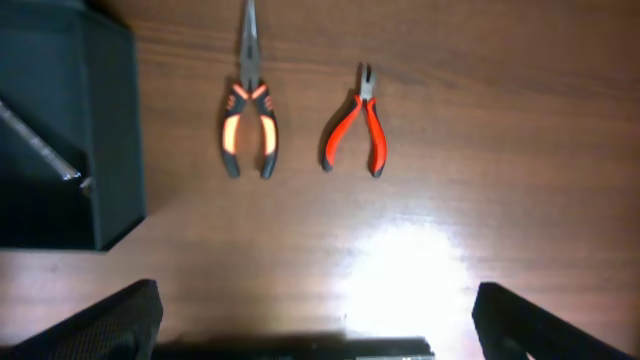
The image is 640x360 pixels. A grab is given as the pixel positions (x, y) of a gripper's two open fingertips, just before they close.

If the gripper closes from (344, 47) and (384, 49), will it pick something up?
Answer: No

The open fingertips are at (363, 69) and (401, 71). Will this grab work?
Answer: No

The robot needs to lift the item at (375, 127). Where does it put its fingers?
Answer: [[310, 142], [393, 129]]

